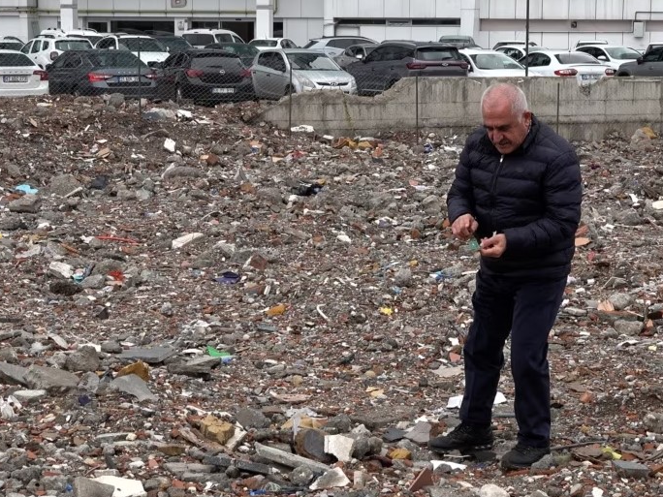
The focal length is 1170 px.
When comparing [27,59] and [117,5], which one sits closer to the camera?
[27,59]

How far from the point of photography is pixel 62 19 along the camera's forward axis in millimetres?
57906

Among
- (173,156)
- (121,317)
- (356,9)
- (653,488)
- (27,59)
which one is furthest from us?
(356,9)

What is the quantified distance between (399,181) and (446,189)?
2.87 ft

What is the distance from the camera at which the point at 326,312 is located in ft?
30.2

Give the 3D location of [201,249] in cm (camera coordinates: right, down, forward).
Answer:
(-126, 1, 1133)

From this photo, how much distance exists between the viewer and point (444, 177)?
604 inches

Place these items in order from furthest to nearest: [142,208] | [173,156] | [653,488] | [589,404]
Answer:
[173,156] → [142,208] → [589,404] → [653,488]

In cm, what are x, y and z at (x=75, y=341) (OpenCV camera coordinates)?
(-181, 66, 832)

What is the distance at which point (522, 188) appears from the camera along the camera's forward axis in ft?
18.2

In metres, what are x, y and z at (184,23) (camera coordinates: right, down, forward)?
(-7.12, -10.91, 57.01)

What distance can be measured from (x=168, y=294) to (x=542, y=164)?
497 centimetres

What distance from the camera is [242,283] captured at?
1016 cm

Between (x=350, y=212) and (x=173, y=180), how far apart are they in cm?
256

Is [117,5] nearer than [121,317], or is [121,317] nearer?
[121,317]

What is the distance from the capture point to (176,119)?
17463mm

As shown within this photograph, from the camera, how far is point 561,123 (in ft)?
63.0

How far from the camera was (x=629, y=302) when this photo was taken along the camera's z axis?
29.6 ft

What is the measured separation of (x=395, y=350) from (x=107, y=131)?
9253 millimetres

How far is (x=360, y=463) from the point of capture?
5.83m

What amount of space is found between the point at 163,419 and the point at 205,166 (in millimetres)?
9235

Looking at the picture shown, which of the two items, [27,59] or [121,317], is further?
[27,59]

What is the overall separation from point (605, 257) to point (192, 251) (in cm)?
388
